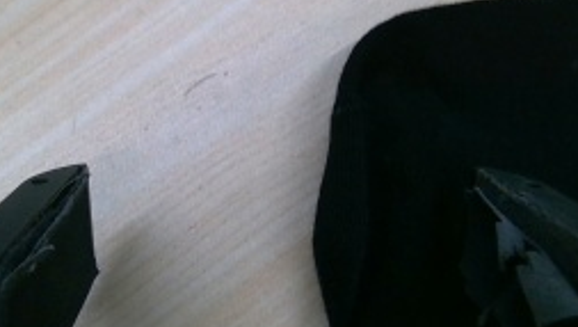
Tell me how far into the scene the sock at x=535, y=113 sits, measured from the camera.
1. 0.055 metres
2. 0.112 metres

2

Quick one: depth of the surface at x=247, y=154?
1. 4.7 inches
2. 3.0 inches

1

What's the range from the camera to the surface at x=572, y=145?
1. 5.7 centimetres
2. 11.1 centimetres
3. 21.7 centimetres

2

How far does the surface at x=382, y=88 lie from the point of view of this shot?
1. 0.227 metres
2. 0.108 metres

2

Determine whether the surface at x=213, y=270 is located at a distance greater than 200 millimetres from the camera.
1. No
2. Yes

1

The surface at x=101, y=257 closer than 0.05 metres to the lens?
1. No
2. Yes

1

